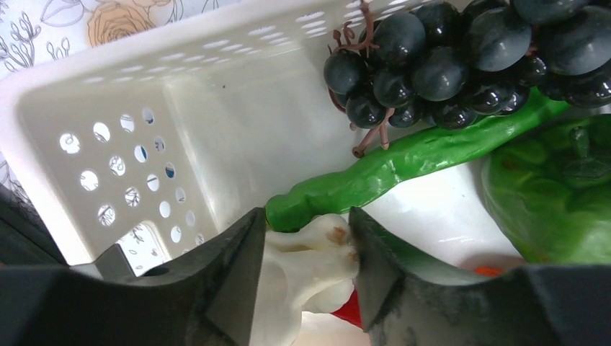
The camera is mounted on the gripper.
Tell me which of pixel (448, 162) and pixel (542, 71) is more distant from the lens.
pixel (448, 162)
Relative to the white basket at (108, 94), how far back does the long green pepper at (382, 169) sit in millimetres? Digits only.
30
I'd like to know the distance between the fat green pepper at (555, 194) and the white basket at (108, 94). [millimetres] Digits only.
183
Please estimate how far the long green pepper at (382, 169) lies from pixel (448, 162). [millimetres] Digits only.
31
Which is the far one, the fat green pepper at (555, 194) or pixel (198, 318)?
fat green pepper at (555, 194)
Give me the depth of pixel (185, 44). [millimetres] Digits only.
85
